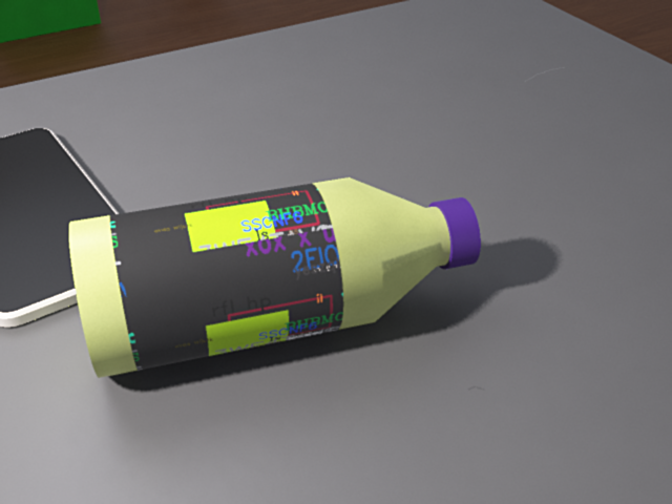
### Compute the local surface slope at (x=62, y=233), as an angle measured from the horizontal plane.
approximately 0°

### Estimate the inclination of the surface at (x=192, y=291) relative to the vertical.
approximately 34°

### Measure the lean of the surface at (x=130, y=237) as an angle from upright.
approximately 79°

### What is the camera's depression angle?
approximately 38°

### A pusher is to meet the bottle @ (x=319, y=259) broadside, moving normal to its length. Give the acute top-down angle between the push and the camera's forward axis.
approximately 16°

